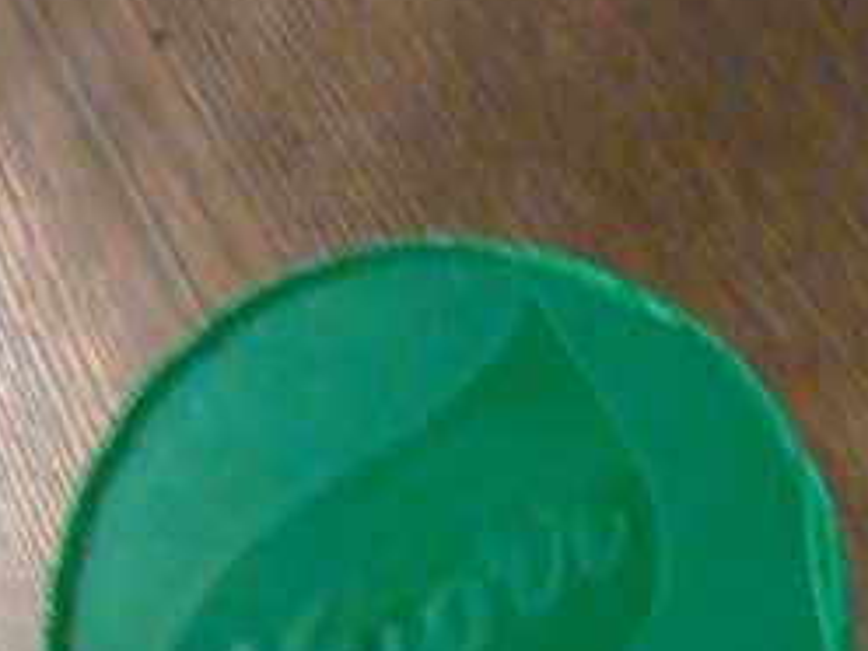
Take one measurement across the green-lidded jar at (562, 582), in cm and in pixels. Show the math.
True size: about 6.3 cm
Opposite edges: (54, 582), (845, 582)
Size in pixels = 845 - 54 = 791 px
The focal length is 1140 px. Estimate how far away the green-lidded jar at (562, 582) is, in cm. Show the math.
Depth = focal length * true size / size in pixels = 1140 * 6.3 / 791 = 9.1 cm
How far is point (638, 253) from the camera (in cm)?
18.3
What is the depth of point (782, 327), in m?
0.177
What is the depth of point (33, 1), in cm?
21.3
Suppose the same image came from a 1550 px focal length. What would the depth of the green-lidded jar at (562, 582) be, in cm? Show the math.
Depth = focal length * true size / size in pixels = 1550 * 6.3 / 791 = 12.3 cm
